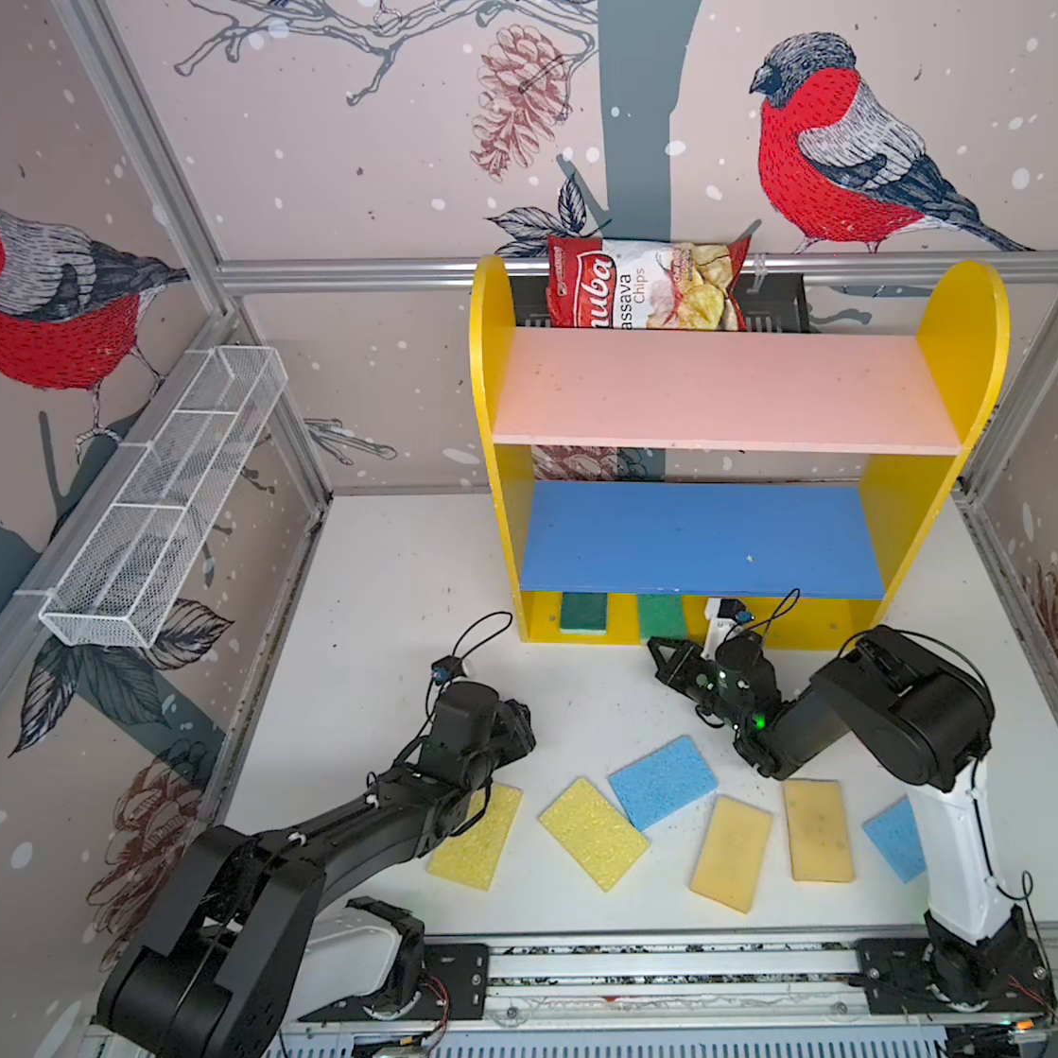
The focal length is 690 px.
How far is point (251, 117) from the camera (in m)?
0.816
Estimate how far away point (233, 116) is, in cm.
81.3
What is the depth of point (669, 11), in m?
0.759
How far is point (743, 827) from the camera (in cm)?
84.7
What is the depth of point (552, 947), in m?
0.779
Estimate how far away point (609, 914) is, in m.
0.802
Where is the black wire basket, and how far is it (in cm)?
(766, 302), 92.8 cm
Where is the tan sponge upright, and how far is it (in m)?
(817, 838), 0.837 m
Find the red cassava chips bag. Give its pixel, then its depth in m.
(597, 283), 0.874 m
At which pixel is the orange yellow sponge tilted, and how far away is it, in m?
(728, 870), 0.816 m
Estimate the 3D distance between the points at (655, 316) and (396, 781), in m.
0.626
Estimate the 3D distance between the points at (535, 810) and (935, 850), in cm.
46.1
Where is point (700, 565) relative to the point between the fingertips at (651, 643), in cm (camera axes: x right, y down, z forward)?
6.3, -11.4, -5.6
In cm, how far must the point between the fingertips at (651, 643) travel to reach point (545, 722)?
19.0
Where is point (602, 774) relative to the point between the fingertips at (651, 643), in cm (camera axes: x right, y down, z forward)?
-7.0, 15.8, -10.0
